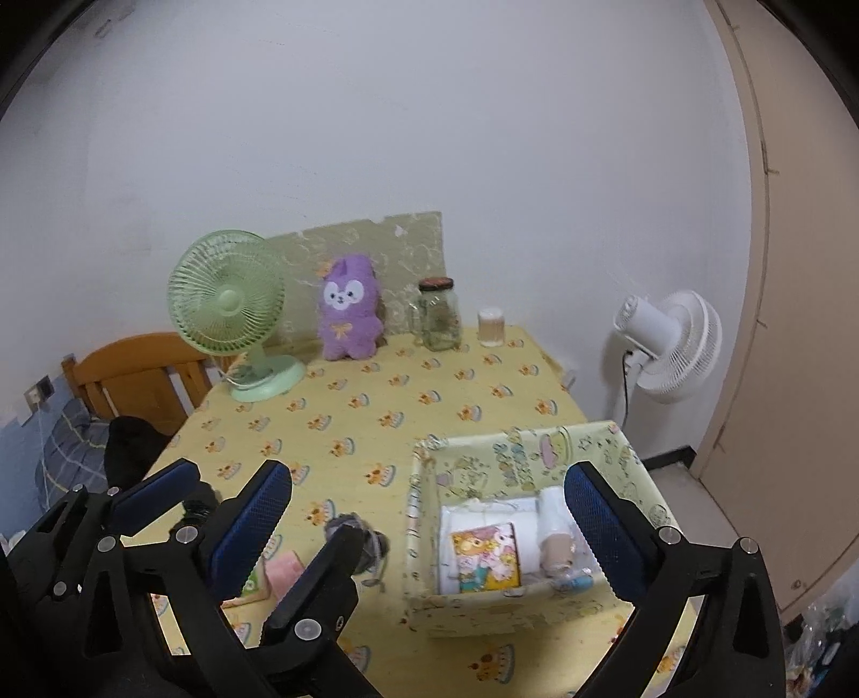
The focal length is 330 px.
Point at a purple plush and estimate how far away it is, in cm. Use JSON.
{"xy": [350, 328], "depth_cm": 66.8}
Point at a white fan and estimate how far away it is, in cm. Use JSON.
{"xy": [675, 335], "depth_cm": 61.2}
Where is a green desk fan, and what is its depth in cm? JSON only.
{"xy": [225, 286], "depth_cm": 44.9}
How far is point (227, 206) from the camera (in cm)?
61.9
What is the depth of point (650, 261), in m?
0.73
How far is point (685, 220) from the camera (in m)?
0.67
